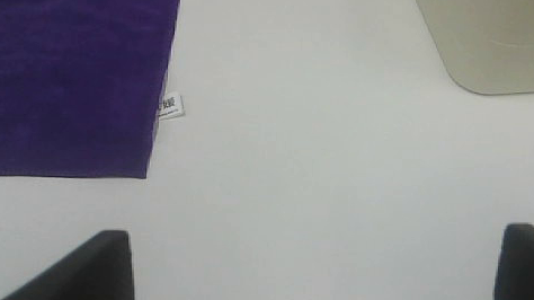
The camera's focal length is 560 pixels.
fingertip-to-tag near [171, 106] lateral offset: left by 10.6 cm
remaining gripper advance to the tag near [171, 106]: 32.7 cm
